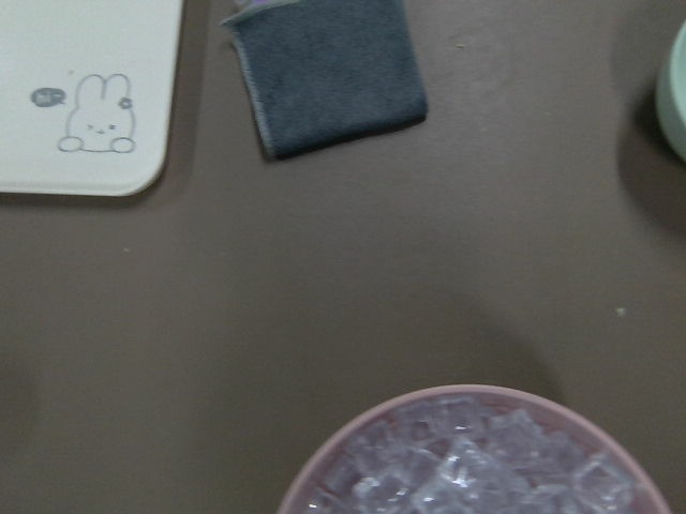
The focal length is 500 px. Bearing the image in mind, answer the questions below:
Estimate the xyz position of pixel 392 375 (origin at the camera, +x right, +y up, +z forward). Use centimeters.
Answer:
(3.3, -8.3, 34.2)

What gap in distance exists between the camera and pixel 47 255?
1.217 feet

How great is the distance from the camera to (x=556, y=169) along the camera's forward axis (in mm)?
353

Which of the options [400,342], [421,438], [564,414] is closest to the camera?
[564,414]

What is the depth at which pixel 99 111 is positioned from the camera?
0.381 m

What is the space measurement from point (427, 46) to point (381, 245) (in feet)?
0.508

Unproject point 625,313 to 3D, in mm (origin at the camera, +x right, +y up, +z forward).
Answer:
(191, -39, 337)

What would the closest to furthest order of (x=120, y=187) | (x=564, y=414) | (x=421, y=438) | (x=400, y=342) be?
(x=564, y=414) < (x=421, y=438) < (x=400, y=342) < (x=120, y=187)

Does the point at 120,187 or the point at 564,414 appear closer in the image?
the point at 564,414

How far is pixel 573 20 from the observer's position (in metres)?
0.366

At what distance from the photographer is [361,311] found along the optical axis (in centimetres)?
34.9

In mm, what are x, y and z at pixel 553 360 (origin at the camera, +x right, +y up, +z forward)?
(142, -71, 336)

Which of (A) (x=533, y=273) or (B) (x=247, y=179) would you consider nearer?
(A) (x=533, y=273)

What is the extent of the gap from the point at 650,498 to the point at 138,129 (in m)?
0.396

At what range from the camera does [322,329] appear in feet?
1.147

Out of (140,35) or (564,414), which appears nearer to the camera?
(564,414)

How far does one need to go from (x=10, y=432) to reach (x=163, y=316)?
138 millimetres

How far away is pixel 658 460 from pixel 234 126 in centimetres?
37.4

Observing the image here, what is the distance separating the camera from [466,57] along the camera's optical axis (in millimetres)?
368

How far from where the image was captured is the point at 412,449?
28.0cm

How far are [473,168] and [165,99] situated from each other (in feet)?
0.778

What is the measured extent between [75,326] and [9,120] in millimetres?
172

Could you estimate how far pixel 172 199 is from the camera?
0.370 m
